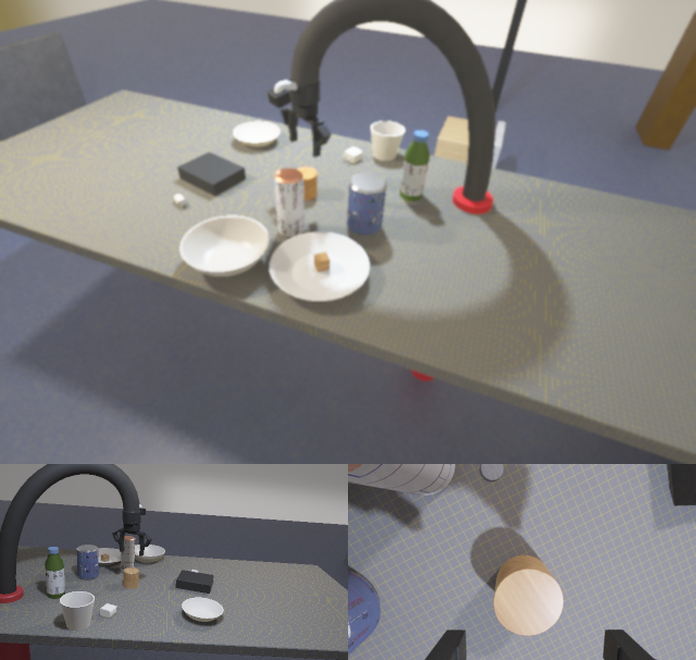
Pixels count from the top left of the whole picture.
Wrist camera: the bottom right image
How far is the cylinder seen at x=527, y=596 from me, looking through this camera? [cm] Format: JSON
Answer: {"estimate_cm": 18.7}
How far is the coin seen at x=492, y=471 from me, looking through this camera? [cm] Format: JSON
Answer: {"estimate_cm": 22.1}
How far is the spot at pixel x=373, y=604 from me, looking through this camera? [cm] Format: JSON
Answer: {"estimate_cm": 22.5}
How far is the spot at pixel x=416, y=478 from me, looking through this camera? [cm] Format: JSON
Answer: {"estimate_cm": 15.0}
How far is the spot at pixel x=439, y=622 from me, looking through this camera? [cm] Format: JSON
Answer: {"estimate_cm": 24.7}
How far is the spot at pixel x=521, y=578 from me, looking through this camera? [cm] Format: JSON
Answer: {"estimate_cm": 18.4}
